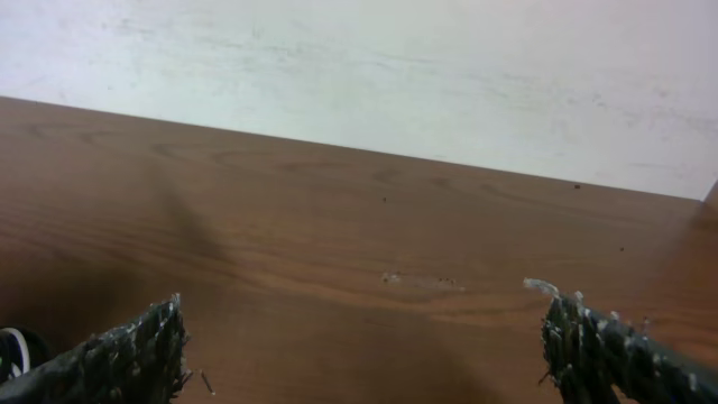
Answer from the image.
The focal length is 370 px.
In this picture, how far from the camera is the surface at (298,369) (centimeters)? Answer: Around 26.2 cm
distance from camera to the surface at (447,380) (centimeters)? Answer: Around 26.9 cm
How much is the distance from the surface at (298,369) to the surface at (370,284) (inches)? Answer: Around 4.3 in
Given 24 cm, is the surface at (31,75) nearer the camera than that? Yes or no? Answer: No
